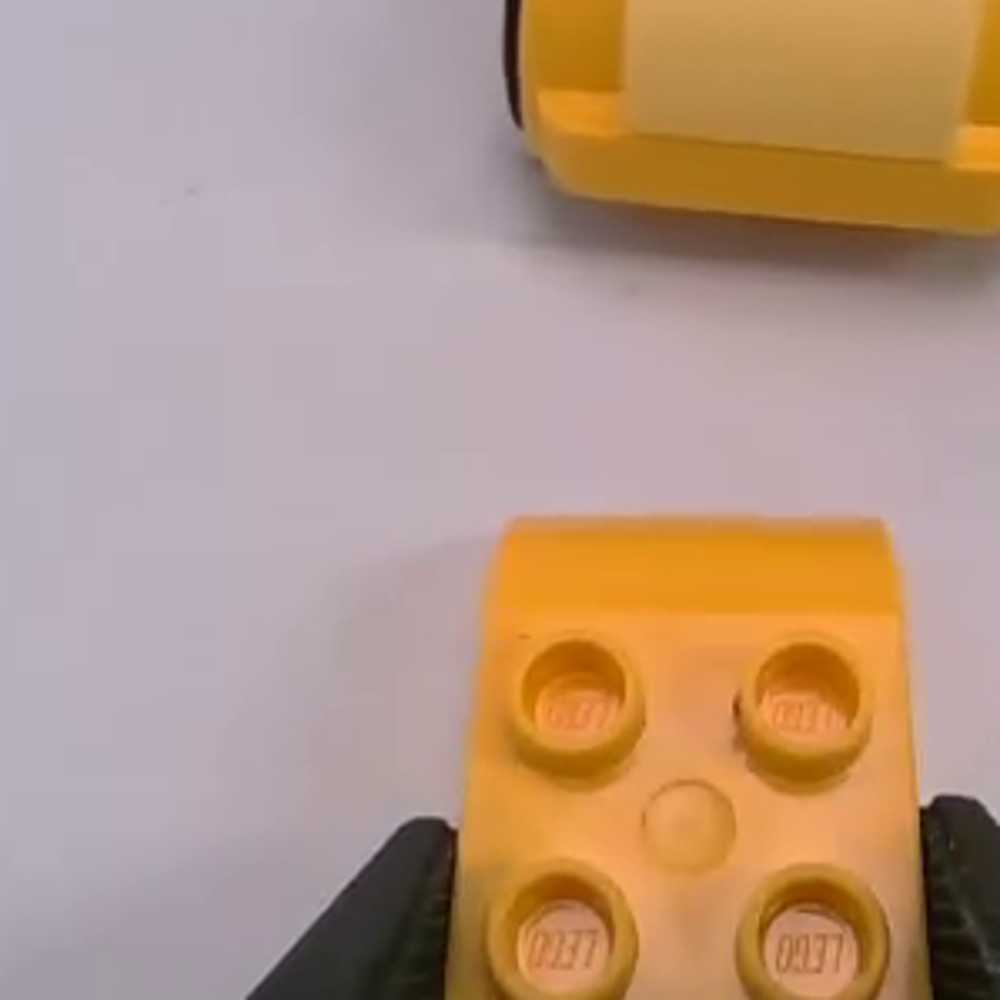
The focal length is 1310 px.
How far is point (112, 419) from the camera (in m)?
0.133
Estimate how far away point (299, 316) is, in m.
0.140
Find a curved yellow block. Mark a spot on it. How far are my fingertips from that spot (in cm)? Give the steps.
Where the fingertips would meet: pixel (687, 884), depth ≈ 9.5 cm
Curved yellow block: pixel (687, 991), depth ≈ 7.9 cm
Forward = object depth − fingertip depth = 7.9 − 9.5 = -1.6 cm
Right of the fingertips ≈ 0.0 cm
Down from the fingertips ≈ 0.1 cm
Total distance = √(forward² + right² + down²) = √((-1.6)² + 0.0² + 0.1²) = 1.6 cm
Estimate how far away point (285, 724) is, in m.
0.115
